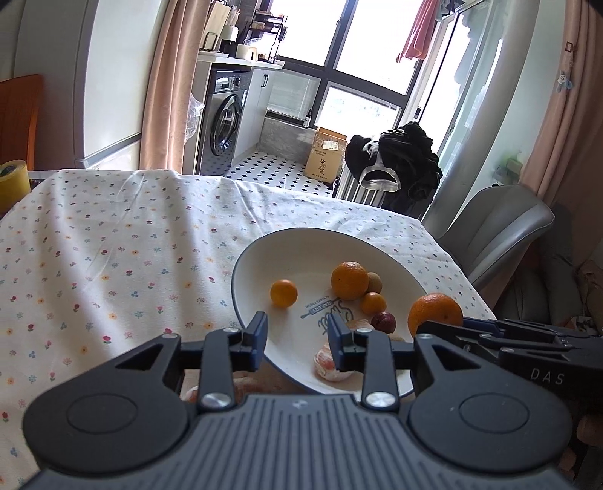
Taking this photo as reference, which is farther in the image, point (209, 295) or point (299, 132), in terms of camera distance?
point (299, 132)

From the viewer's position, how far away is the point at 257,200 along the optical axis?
0.418 meters

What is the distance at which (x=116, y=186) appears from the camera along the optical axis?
1.130ft

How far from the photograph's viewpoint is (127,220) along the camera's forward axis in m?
0.296

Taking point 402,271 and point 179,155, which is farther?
point 179,155

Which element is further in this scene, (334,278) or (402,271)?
(402,271)

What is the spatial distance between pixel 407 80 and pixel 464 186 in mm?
1668

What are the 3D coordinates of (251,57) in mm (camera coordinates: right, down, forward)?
(-329, -1359, 1609)

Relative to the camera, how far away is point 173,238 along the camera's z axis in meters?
0.297

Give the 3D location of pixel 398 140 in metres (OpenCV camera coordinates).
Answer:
(0.444, -0.491, 1.118)

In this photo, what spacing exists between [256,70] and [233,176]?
865 mm

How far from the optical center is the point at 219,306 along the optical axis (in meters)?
0.242

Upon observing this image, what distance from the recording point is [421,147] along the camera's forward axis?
3.575ft

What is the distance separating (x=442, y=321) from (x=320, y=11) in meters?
2.948

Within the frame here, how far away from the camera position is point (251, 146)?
2.501m

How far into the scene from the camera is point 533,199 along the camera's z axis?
815 millimetres

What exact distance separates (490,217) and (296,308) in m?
1.115

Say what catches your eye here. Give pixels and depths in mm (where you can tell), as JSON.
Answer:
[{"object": "dark red fruit", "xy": [383, 322], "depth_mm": 254}, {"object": "grey chair", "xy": [498, 234], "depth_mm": 913}, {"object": "peeled tangerine", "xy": [332, 364]}, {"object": "kumquat", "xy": [373, 303], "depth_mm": 272}, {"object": "brown round fruit", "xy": [374, 283], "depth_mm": 291}, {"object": "white plate", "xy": [241, 271], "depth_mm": 239}]
